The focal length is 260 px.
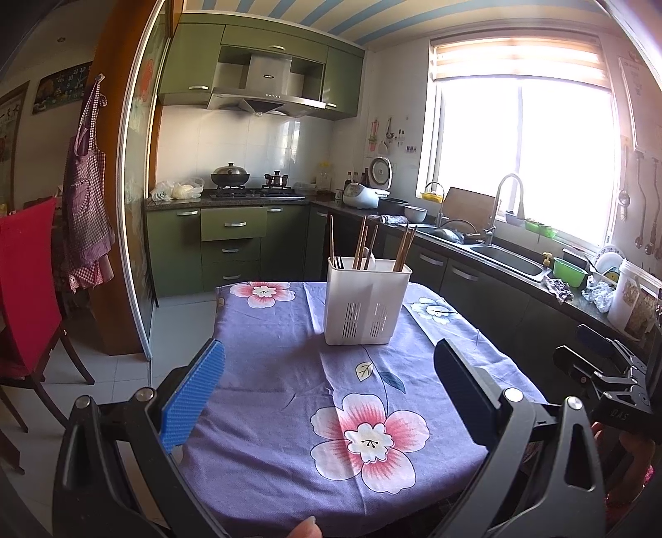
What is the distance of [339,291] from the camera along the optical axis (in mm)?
425

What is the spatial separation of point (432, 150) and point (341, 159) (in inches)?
38.47

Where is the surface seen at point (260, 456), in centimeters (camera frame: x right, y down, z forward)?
(-8.2, 22.2, 23.8)

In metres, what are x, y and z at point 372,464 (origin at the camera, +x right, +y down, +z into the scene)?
(0.054, 0.238, 0.245)

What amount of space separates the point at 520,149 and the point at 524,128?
0.151 metres

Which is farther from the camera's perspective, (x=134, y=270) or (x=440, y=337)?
(x=134, y=270)

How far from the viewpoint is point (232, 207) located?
1647 mm

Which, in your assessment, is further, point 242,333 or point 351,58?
point 351,58

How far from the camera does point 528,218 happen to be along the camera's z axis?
3.744 ft

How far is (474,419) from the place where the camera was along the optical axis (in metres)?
0.068

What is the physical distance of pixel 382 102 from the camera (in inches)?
73.46

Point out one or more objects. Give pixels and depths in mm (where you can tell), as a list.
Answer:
- stove [248, 193]
- purple flowered cloth [290, 373]: 389 mm
- white slotted utensil holder [366, 304]: 442 mm

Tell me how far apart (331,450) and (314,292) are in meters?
0.439

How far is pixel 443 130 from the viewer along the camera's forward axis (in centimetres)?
159.4

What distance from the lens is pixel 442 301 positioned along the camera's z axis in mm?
687

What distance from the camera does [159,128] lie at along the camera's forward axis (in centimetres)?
156.1

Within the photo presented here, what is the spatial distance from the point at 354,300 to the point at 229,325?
0.262m

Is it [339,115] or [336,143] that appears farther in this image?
[336,143]
